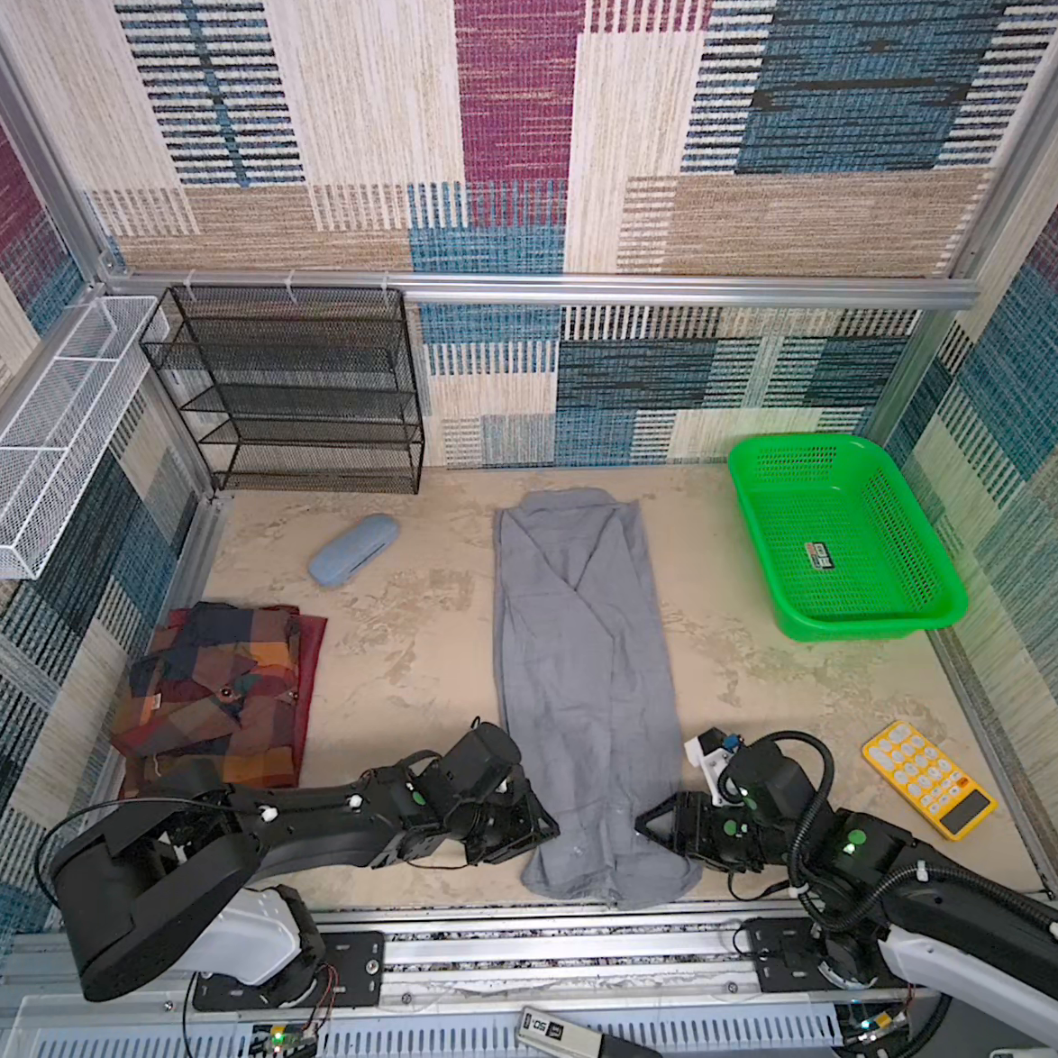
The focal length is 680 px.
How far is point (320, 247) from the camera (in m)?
0.941
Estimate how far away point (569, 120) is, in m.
0.819
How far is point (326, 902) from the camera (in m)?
0.795
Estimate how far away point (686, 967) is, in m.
0.759
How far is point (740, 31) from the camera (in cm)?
75.2
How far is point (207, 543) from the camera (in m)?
1.166
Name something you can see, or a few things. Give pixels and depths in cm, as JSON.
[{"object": "white wire mesh basket", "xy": [8, 514], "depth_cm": 72.0}, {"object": "green plastic basket", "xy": [842, 551], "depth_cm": 111.5}, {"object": "multicolour patchwork folded shirt", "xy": [161, 684], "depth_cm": 91.9}, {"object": "black wire mesh shelf", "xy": [282, 390], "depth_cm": 113.8}, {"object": "blue fabric glasses case", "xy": [370, 536], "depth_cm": 111.3}]
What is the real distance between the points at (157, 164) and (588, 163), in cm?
53.4
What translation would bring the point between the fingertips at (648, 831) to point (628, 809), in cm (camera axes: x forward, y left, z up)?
1.8, 2.1, 1.9
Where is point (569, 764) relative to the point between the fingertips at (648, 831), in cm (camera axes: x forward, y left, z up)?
5.9, 9.0, 6.1
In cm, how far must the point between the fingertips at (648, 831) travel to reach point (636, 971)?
14.5
